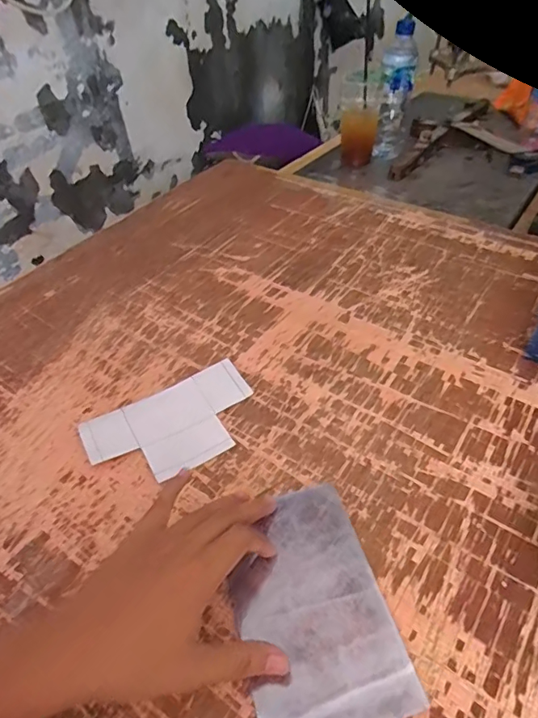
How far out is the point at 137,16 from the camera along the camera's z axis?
108.6 cm

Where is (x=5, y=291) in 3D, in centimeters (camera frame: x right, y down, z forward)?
(-36.4, -9.3, 65.8)

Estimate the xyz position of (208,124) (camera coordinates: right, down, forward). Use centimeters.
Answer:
(-17.5, -67.5, 137.2)

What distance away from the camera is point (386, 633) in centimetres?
33.4

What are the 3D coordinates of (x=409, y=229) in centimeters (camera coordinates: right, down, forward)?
(21.7, -20.0, 73.6)

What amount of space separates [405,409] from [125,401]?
0.29m

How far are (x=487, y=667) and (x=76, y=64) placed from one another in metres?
1.22

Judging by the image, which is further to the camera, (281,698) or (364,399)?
(364,399)

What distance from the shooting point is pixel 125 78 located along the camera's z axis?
1119 millimetres

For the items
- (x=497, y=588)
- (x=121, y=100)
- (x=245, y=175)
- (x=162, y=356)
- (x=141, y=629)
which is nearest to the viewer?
(x=141, y=629)

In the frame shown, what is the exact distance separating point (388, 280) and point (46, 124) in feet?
2.71

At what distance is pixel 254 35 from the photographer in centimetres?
140.0

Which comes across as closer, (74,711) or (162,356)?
(74,711)

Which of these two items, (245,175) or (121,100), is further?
(121,100)

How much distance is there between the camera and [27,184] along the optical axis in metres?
1.01

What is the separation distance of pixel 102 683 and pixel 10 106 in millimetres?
1030

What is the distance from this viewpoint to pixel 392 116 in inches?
36.13

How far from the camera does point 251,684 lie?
1.053 feet

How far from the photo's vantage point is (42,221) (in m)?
1.07

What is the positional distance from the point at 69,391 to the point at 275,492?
25.7 centimetres

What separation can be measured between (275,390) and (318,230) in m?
0.35

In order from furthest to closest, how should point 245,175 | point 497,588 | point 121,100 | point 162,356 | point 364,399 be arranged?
point 121,100 > point 245,175 > point 162,356 > point 364,399 > point 497,588

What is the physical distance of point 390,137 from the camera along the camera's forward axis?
99.6 cm
